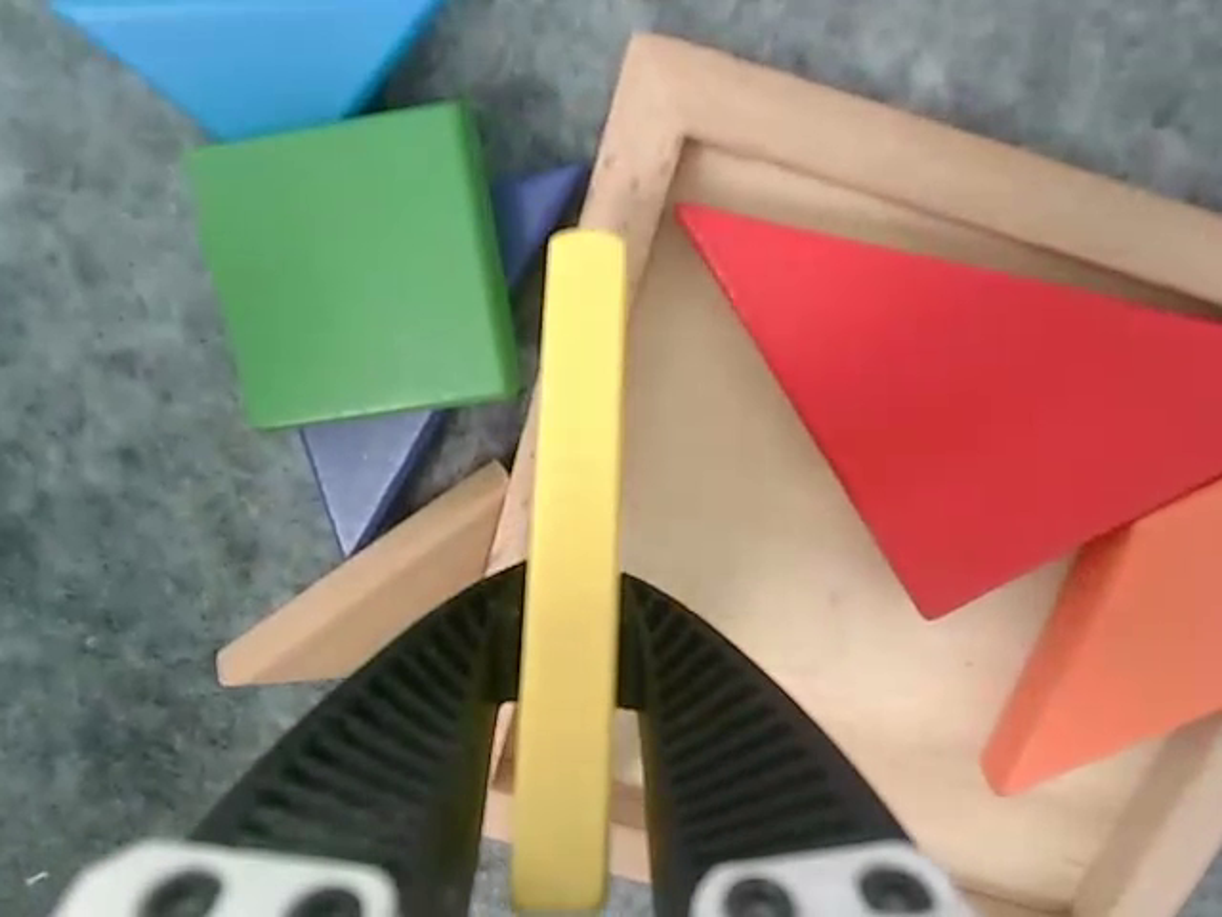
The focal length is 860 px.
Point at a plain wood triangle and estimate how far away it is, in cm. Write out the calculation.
Position in the image: (371, 602)
Opposite edges: (252, 684), (497, 509)
Size in the image = √((497 − 252)² + (684 − 509)²) = 301 px
Real size ≈ 4.1 cm
Distance from the camera = focal length × real size / size in the image = 860 × 4.1 / 301 = 11.7 cm
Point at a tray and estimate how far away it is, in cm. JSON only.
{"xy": [915, 163], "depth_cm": 10.7}
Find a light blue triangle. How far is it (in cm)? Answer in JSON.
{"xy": [249, 48], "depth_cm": 10.5}
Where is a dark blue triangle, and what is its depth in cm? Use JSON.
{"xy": [382, 478], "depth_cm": 12.3}
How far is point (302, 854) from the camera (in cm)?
7.6
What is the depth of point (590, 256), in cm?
9.5
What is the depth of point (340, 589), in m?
0.124
